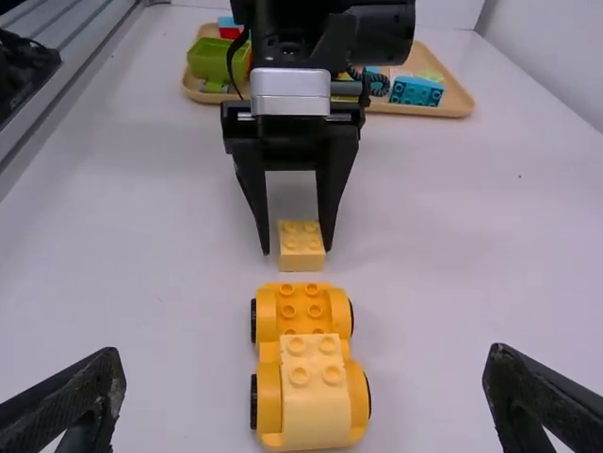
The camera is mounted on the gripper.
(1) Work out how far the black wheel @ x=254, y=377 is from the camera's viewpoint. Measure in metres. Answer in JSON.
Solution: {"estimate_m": 0.188}
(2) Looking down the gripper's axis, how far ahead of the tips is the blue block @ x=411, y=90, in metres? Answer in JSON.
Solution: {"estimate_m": 0.420}
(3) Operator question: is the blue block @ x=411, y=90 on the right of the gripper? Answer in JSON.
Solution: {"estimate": true}
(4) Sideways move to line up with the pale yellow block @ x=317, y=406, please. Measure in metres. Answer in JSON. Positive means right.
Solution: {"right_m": 0.006}
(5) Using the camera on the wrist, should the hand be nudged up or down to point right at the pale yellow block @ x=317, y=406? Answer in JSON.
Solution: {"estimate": "down"}
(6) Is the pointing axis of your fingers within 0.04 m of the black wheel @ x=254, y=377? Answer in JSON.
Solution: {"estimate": false}
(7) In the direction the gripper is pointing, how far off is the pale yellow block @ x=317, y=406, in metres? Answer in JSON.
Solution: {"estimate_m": 0.048}
